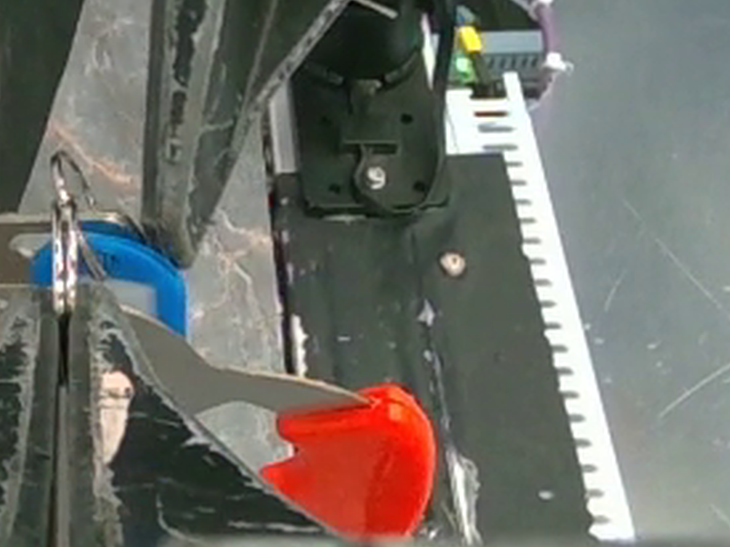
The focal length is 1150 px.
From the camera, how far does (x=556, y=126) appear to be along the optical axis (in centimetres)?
60.8

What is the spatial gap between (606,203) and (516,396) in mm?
115

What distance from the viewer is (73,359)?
118 millimetres

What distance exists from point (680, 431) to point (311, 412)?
0.38 metres

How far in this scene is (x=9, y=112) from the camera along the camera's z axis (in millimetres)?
154

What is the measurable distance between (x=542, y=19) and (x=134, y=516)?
585 millimetres

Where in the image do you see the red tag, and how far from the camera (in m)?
[357, 463], 0.184 m

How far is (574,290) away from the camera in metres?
0.56

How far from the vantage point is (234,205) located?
559mm

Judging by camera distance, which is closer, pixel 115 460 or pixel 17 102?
pixel 115 460

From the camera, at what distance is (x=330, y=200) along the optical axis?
21.99 inches

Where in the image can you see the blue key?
(126, 274)

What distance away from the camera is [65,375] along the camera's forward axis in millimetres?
116

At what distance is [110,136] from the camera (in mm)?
568

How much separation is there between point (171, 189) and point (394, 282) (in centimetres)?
40.4

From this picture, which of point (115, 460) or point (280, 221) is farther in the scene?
point (280, 221)

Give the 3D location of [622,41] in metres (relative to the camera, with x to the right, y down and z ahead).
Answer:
(0.129, -0.123, 0.640)

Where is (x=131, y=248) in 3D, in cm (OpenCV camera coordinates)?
(-3.1, -0.3, 15.3)
